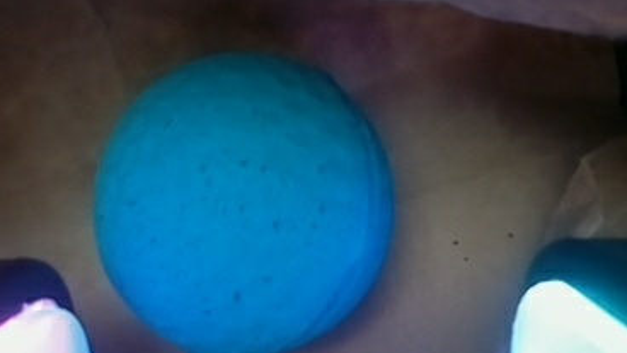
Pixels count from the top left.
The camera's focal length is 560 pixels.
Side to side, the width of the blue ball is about 4 centimetres.
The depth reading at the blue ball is 6 centimetres.
